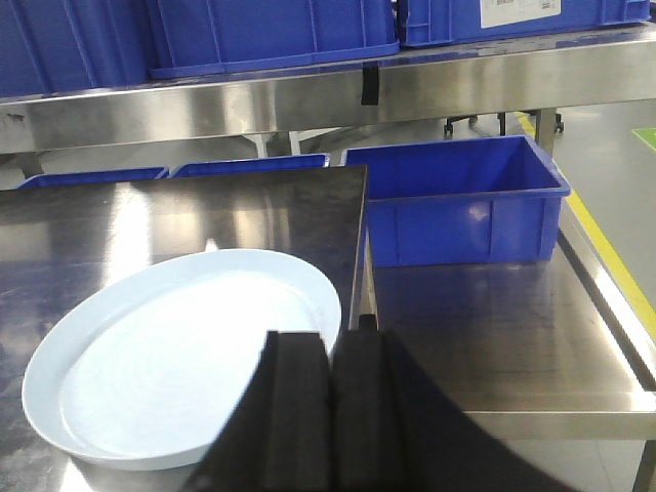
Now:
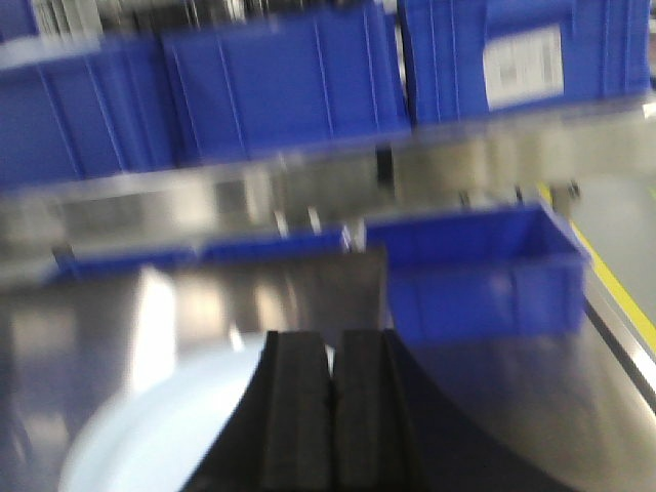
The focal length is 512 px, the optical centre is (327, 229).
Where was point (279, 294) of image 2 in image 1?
[256, 210]
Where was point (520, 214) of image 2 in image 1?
[503, 144]
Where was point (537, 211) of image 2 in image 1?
[520, 142]
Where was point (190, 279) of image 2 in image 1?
[167, 194]
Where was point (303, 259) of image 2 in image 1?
[283, 178]
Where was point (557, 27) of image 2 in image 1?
out of view
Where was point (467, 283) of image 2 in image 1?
[445, 210]
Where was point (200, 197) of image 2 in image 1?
[176, 110]
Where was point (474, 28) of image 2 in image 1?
out of view
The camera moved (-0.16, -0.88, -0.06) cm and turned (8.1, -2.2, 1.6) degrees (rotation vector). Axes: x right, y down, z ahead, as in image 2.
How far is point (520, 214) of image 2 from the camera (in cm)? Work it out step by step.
Match in image 1: (503, 144)
Lens distortion: small
Without the rotation = (503, 144) rotated by (-8.1, 2.2, -1.6) degrees = (521, 211)
Parallax in y = 211 - 214 = -3 px, too small to triangulate
Estimated depth ≈ 121.8 cm
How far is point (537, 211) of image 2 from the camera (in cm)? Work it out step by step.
Match in image 1: (520, 142)
Lens distortion: small
Without the rotation = (520, 142) rotated by (-8.1, 2.2, -1.6) degrees = (538, 209)
Parallax in y = 209 - 211 = -2 px, too small to triangulate
Estimated depth ≈ 120.8 cm
